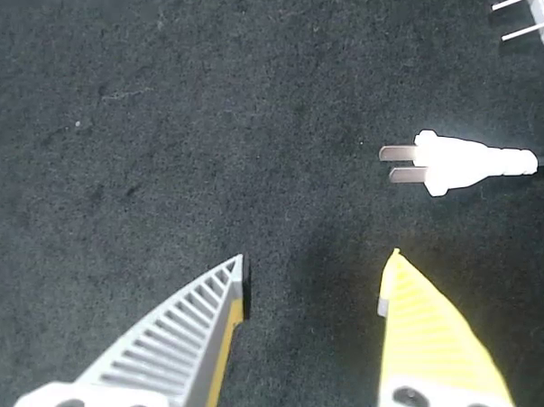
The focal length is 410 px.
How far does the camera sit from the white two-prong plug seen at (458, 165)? I'd say 14.0 centimetres.
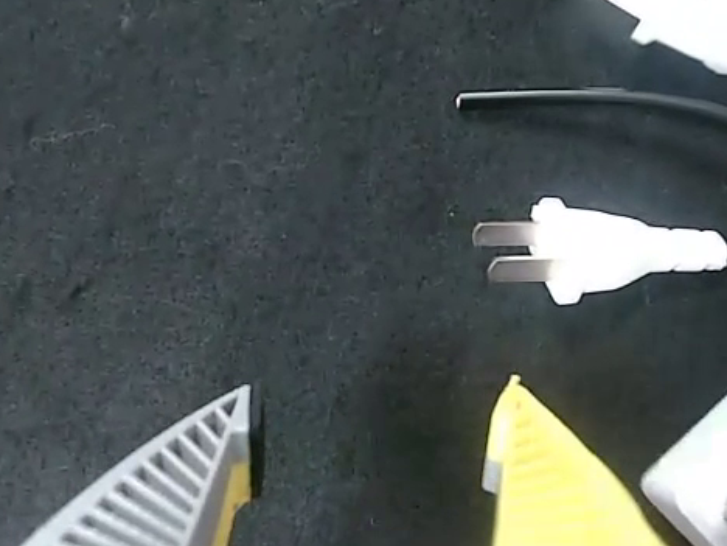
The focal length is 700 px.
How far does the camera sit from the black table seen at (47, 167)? I'd say 17.0 centimetres.
